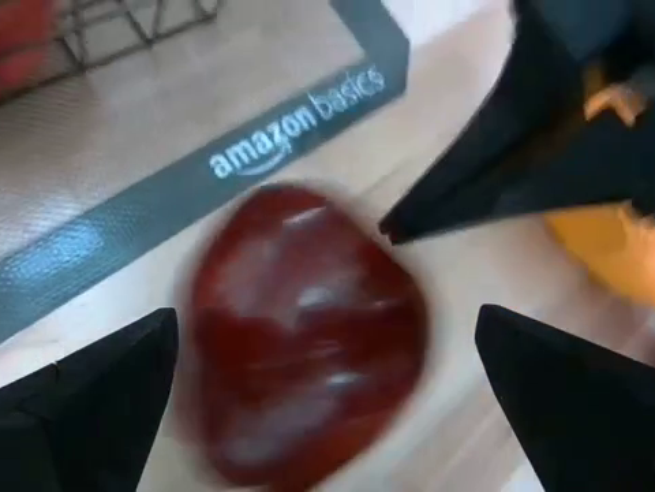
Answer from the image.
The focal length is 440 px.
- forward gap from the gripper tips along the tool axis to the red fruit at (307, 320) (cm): 1.8
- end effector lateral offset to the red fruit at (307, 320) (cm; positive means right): -0.4
